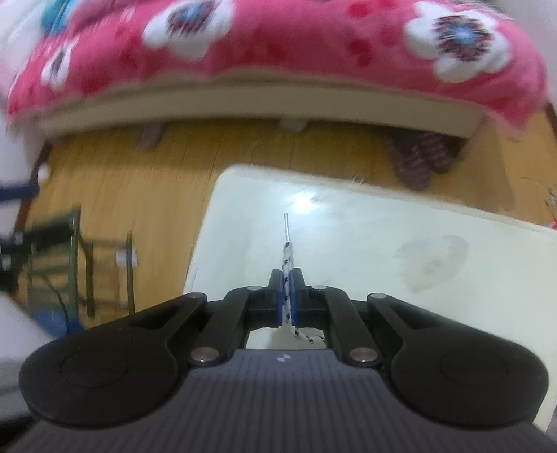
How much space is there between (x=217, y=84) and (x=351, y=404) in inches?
31.43

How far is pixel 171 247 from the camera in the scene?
2.803ft

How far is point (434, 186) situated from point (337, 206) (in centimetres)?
73.7

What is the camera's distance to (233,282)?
0.213 metres

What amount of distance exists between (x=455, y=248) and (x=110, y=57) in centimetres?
84.9

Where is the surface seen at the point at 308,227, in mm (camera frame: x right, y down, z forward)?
(24, 1, 217)

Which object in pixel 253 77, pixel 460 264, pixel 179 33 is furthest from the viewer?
pixel 253 77

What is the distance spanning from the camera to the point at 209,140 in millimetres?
955

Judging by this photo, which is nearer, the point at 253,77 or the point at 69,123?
the point at 253,77

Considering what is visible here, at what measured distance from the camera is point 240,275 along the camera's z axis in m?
0.214

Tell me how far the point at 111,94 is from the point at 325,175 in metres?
0.774

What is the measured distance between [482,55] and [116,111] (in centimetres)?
115.3

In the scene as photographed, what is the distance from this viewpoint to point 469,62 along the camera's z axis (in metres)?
0.391

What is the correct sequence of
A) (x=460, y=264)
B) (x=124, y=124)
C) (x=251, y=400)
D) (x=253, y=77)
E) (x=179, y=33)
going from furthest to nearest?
(x=124, y=124) → (x=253, y=77) → (x=179, y=33) → (x=460, y=264) → (x=251, y=400)

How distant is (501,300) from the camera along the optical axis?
17.4 centimetres

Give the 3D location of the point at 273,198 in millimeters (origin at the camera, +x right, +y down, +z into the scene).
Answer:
(-4, -24, 227)

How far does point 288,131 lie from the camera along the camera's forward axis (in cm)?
91.5

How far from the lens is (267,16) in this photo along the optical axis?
0.436 meters

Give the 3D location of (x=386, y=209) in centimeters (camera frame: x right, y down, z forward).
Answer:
(8.9, -1.4, 21.2)

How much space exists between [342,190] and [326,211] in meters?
0.023

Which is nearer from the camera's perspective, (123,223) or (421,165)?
(421,165)

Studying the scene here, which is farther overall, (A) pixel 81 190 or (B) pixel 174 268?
(A) pixel 81 190

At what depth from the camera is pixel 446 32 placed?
37.1 centimetres
